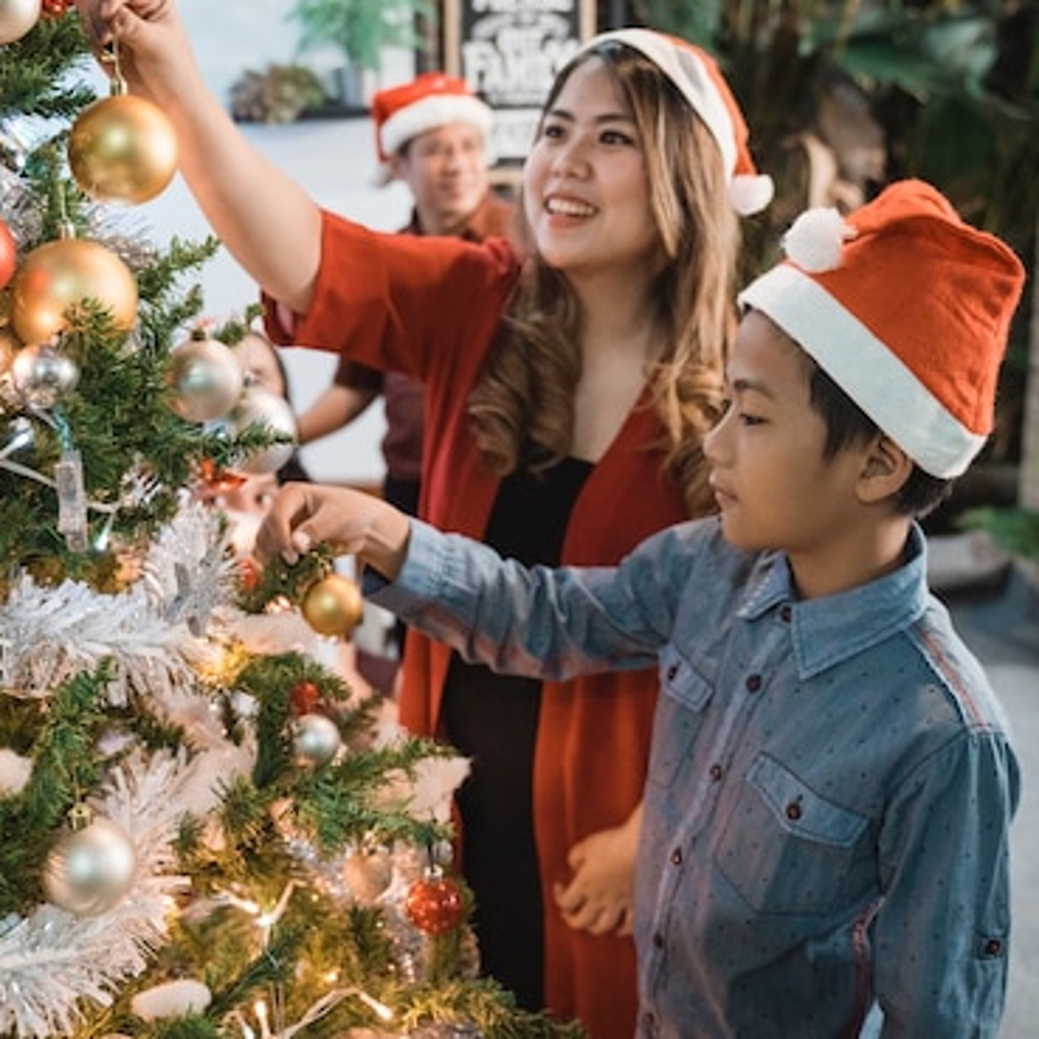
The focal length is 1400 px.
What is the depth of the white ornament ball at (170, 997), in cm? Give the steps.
Edges: (130, 1007), (211, 993)
Actual size ≈ 6.4 cm
Size in pixels = √((211 - 130)² + (1007 - 993)²) = 82 px
Distance from the camera = focal length · actual size / size in pixels = 1400 · 6.4 / 82 = 109.3 cm
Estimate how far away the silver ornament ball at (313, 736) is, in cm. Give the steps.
Edges: (317, 714), (317, 765)
Actual size ≈ 4.3 cm
Size in pixels = 765 - 714 = 51 px
Distance from the camera = focal length · actual size / size in pixels = 1400 · 4.3 / 51 = 118.0 cm
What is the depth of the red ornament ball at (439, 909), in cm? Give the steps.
Edges: (405, 906), (465, 906)
Actual size ≈ 5.9 cm
Size in pixels = 465 - 405 = 60 px
Distance from the camera = focal length · actual size / size in pixels = 1400 · 5.9 / 60 = 137.7 cm
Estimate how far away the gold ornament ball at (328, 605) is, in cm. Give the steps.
Edges: (332, 572), (332, 638)
Actual size ≈ 6.1 cm
Size in pixels = 638 - 572 = 66 px
Distance from the camera = focal length · actual size / size in pixels = 1400 · 6.1 / 66 = 129.4 cm
